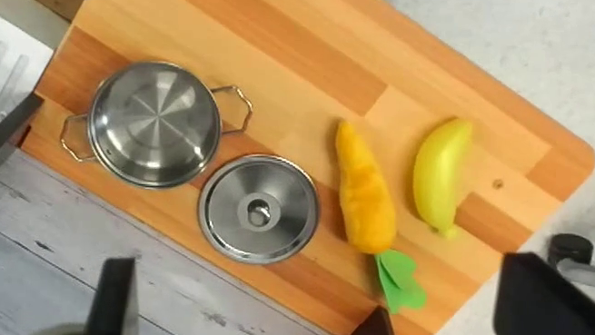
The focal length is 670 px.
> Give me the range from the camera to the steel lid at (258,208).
Approximately 541 millimeters.
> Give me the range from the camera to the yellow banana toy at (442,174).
Approximately 518 millimeters.
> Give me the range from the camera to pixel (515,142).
Approximately 534 millimeters.
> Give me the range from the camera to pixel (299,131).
Approximately 520 millimeters.
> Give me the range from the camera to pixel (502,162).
Approximately 541 millimeters.
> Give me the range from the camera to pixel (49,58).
Approximately 491 millimeters.
